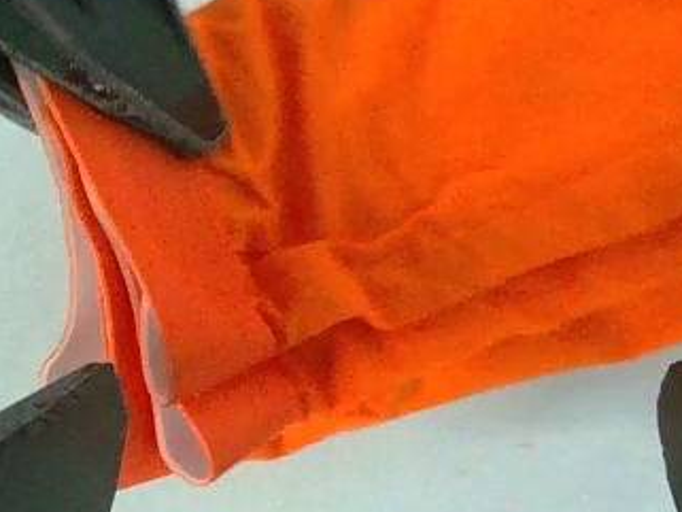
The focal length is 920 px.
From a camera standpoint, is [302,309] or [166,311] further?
[302,309]

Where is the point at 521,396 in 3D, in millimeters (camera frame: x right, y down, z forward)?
(46, 35, 228)

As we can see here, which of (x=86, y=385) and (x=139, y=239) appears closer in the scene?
(x=86, y=385)

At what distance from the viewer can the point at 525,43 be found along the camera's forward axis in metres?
0.208

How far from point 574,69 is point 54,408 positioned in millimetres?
142

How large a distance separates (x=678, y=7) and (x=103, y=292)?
0.143m

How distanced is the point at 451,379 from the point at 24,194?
110 mm

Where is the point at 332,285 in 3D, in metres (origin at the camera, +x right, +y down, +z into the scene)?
(-0.002, 0.006, 0.196)

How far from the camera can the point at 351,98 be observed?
202mm

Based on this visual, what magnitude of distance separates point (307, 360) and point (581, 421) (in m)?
0.078

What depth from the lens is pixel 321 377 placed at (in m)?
0.201

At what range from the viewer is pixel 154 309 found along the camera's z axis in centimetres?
16.2

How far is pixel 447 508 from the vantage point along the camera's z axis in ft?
0.740

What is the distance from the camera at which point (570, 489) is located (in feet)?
0.748

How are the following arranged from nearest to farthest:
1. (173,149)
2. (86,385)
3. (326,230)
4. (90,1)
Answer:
(86,385) → (90,1) → (173,149) → (326,230)

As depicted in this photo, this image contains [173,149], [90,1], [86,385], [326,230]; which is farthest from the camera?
[326,230]

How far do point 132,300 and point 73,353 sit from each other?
0.019 meters

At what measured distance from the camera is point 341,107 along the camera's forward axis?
0.202 meters

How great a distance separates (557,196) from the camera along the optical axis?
0.205 meters

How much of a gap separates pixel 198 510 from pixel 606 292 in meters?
0.110

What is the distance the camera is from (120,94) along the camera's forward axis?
160 mm

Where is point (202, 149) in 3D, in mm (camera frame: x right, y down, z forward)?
(-26, -20, 178)

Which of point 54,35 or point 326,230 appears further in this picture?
point 326,230
